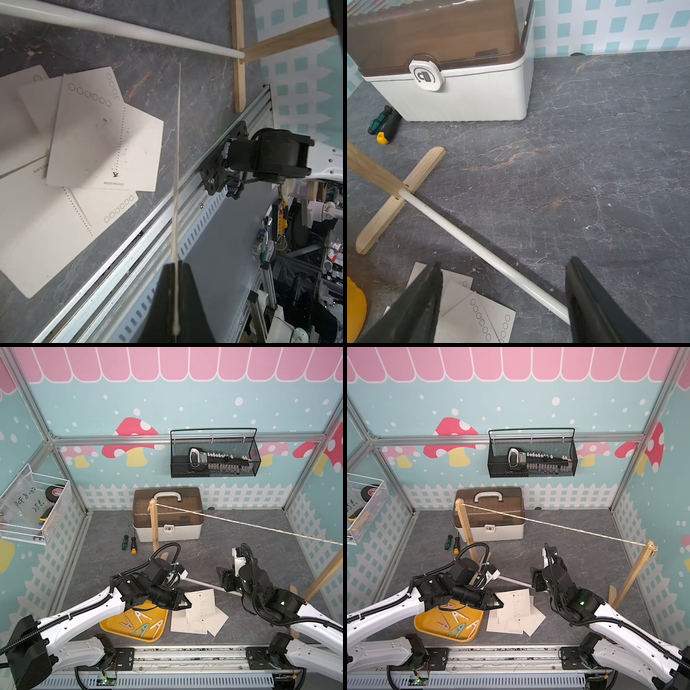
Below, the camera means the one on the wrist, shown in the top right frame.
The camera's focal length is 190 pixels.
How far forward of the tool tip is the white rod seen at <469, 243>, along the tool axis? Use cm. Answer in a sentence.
The approach-axis offset between the TCP and the white rod seen at <469, 243> is 14.2 cm.

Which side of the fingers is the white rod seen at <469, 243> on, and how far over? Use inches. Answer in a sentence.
Laterally, the white rod seen at <469, 243> lies away from the gripper tips by 1.9 in to the left.

